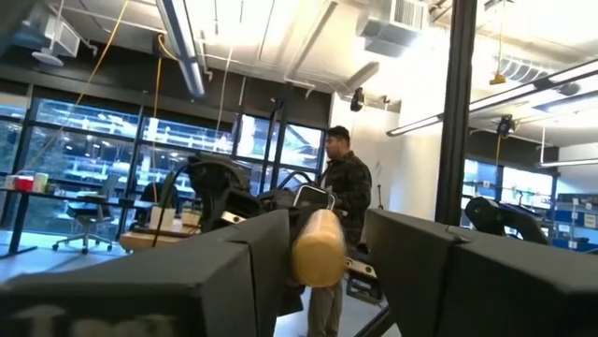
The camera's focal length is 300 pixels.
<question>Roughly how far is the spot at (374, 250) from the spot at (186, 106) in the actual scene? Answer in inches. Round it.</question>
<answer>Around 189 inches</answer>
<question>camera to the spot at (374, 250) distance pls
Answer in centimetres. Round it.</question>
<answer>Around 9 centimetres</answer>
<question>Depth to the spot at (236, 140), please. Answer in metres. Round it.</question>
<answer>Around 4.48 metres</answer>
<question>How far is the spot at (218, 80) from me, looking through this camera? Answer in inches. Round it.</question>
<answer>Around 183 inches</answer>
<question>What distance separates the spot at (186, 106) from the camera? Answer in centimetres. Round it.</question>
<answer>Around 446 centimetres</answer>
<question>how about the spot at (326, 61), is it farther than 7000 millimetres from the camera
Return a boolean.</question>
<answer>False</answer>
